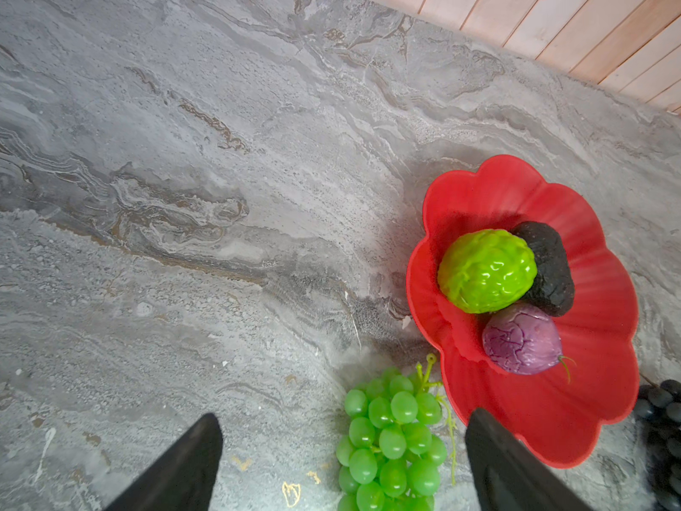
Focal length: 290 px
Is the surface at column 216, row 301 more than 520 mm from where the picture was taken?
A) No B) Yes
A
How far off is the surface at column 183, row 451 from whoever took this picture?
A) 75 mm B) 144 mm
A
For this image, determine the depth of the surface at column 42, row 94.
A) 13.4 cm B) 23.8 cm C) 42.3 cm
B
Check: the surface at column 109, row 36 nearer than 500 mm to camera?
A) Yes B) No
A
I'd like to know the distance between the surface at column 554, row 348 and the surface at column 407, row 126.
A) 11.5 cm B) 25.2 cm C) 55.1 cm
B
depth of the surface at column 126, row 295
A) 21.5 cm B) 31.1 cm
A
